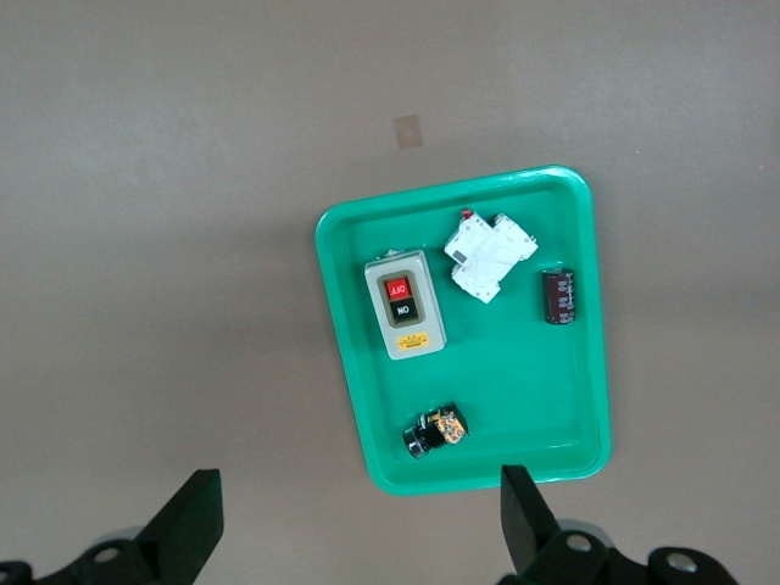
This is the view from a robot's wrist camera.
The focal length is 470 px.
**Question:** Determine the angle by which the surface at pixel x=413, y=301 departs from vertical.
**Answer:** 83°

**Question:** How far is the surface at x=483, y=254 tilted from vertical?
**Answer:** 89°

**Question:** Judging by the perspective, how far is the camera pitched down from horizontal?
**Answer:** 73°

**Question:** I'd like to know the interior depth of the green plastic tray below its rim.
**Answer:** 1.1in

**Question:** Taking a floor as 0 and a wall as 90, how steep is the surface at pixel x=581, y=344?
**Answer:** 67°

